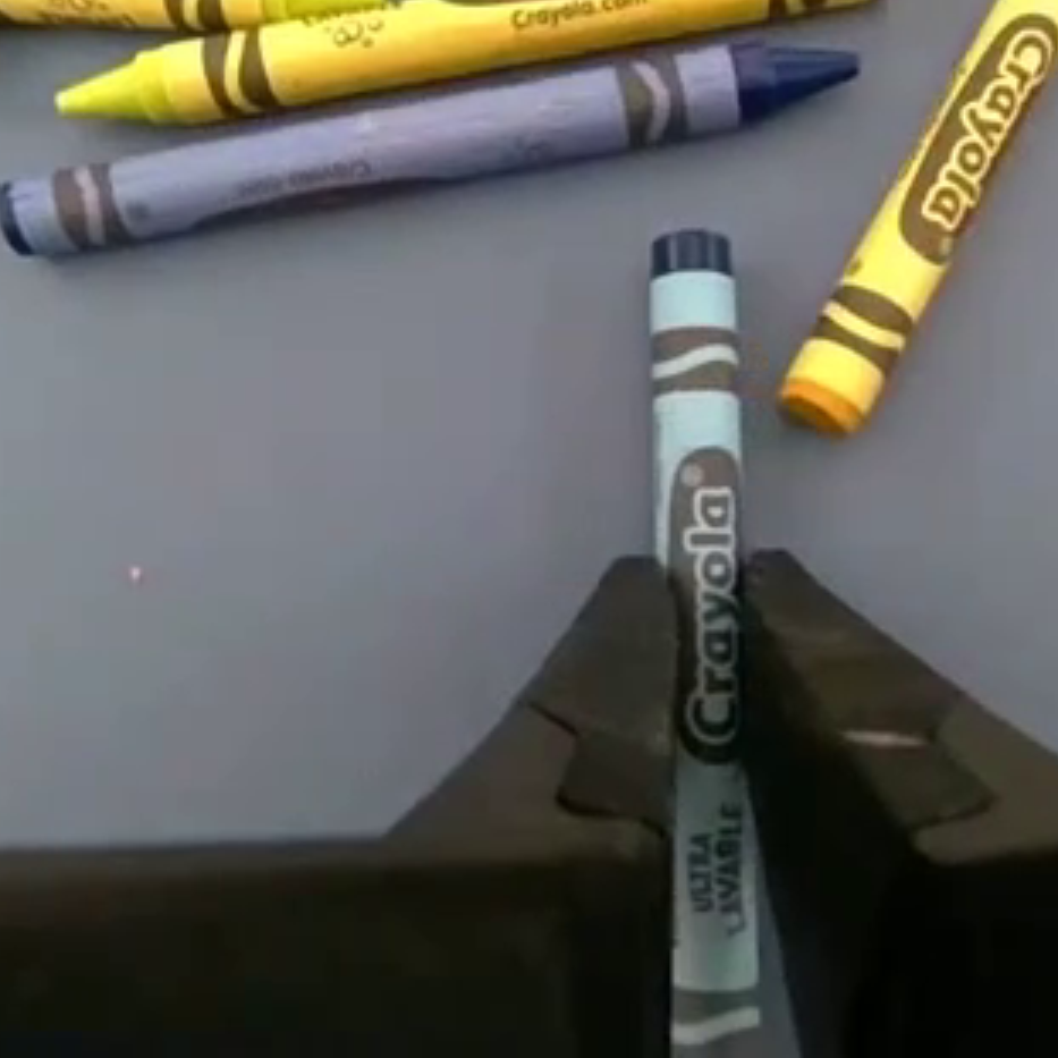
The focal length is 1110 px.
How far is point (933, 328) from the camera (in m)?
0.113
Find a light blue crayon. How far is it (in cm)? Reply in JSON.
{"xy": [695, 481], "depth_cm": 10.6}
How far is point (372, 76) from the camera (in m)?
0.116
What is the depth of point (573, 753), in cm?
6.7
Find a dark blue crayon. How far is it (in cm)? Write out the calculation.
Location: (403, 141)
Opposite edges: (3, 227), (854, 61)
Span in the image = √((854 − 3)² + (227 − 61)²) = 867 px
Real span ≈ 9.0 cm
Depth = focal length × real span ÷ span in the image = 1110 × 9.0 ÷ 867 = 11.5 cm
